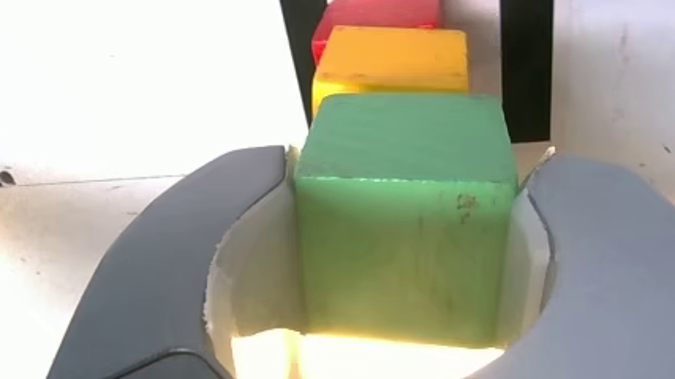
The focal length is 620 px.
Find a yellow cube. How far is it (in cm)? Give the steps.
Location: (365, 60)
Edge pixels: (316, 71), (467, 71)
Size in the image = 467 - 316 = 151 px
Real size: about 4.0 cm
Distance = focal length * real size / size in the image = 620 * 4.0 / 151 = 16.4 cm
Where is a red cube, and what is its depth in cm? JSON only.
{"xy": [400, 7], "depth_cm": 20.7}
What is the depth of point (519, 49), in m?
0.227
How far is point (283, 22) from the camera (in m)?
0.238
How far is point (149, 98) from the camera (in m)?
0.270
